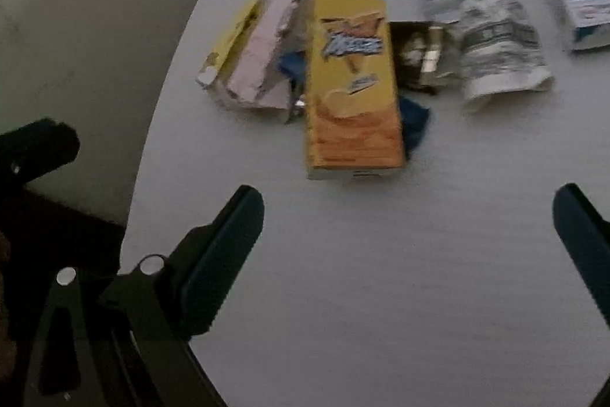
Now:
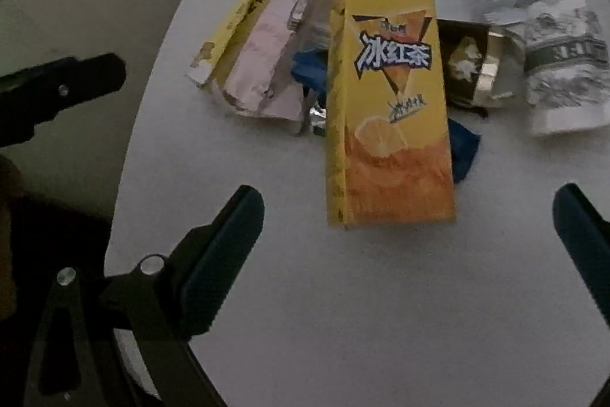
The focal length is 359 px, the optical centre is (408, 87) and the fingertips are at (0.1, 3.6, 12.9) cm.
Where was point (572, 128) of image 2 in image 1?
[494, 91]
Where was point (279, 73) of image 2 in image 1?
[270, 71]
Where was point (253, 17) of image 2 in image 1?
[248, 31]
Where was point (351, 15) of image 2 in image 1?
[320, 19]
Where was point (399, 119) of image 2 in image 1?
[357, 91]
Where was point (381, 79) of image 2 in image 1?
[343, 63]
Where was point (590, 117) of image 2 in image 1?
[510, 82]
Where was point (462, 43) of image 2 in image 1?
[411, 38]
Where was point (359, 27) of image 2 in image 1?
[326, 26]
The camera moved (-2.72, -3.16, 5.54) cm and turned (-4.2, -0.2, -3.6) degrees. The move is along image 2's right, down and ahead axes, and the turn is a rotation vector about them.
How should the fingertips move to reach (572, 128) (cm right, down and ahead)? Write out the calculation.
Match in image 1: (494, 91)
Lens distortion: too large to triangulate
Estimated depth ≈ 16.9 cm
Right of the camera ≈ 8.4 cm
Down from the camera ≈ 2.1 cm
Offset = (right, down, depth) - fingertips = (8.4, 2.1, 16.9) - (0.1, 3.6, 12.9) = (8.3, -1.5, 4.0) cm
Between the fingers? no
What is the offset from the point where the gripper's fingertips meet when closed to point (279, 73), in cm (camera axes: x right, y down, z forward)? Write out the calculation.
Match in image 1: (270, 71)
Lens distortion: small
With the camera's turn undone = (270, 71) rotated by (4.2, 0.2, 3.6) degrees = (273, 36)
Disparity in y = 36 - 73 = -37 px
Pixels from centre = 36 - 87 = -51 px
Depth = (focal length · move down - pixels from centre · move ahead) / disparity = (359 · (-3.16) - (-51) · 5.54) / (-37) = (-1134.44 - (-282.54)) / (-37) = -851.9 / (-37) = 23.0 cm
Right of the camera ≈ -8.7 cm
Down from the camera ≈ -0.9 cm
Offset = (right, down, depth) - fingertips = (-8.7, -0.9, 23.0) - (0.1, 3.6, 12.9) = (-8.8, -4.5, 10.1) cm
Between the fingers? no
